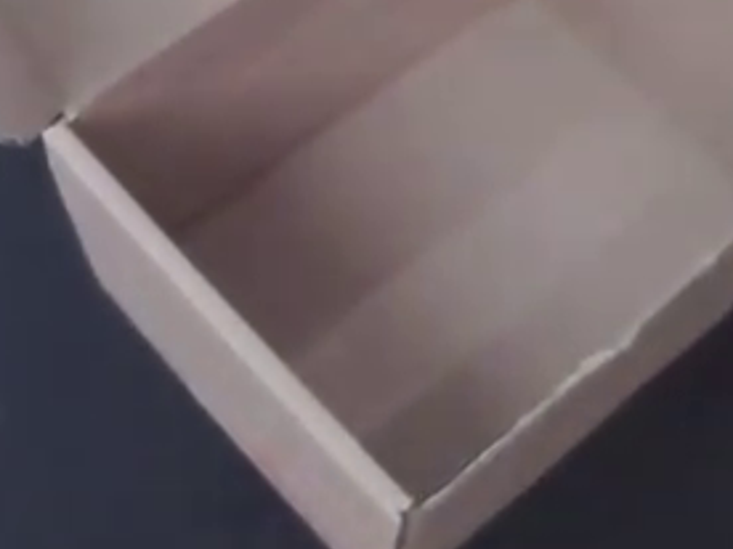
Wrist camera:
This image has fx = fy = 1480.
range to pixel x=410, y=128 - 17.2 inches.
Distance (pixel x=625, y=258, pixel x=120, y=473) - 6.2 inches.
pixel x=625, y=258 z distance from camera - 16.6 inches.
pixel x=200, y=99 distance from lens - 14.3 inches.
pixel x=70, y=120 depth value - 12.8 inches.
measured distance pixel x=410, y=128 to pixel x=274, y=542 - 5.2 inches.
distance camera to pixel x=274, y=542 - 15.3 inches.
